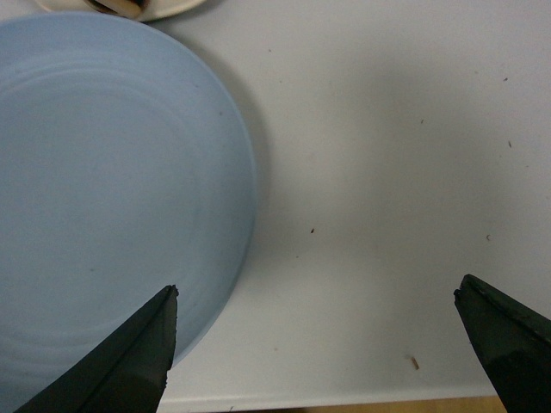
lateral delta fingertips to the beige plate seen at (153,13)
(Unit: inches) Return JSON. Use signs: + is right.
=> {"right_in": -3.2}
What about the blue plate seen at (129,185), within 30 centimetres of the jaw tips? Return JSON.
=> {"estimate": true}
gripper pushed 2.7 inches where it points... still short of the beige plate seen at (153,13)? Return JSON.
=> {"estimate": true}
